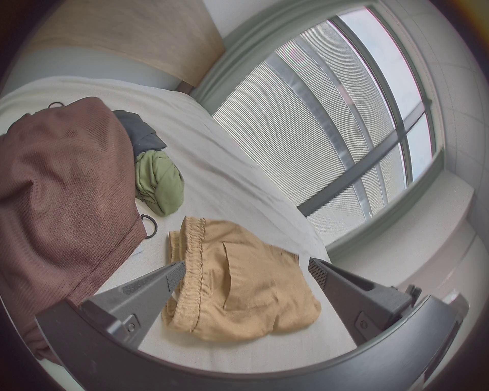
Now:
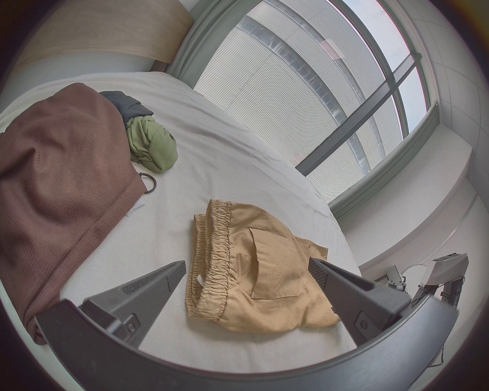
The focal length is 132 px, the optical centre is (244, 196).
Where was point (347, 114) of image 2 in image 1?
[354, 160]
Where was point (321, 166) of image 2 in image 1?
[323, 208]
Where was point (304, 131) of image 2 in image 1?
[311, 173]
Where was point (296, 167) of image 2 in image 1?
[299, 207]
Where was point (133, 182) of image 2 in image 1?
[133, 228]
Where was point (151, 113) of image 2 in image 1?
[164, 146]
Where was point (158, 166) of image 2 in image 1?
[161, 210]
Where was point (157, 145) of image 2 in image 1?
[164, 188]
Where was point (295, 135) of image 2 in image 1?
[301, 175]
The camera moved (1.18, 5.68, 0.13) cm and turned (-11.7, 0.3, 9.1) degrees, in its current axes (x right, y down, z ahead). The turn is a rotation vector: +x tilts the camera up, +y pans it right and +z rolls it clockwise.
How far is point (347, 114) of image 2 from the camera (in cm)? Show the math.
In image 1: (354, 160)
Lens distortion: too large to triangulate
Depth ≈ 104.3 cm
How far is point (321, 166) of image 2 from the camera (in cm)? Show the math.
In image 1: (323, 208)
Lens distortion: too large to triangulate
Depth ≈ 134.2 cm
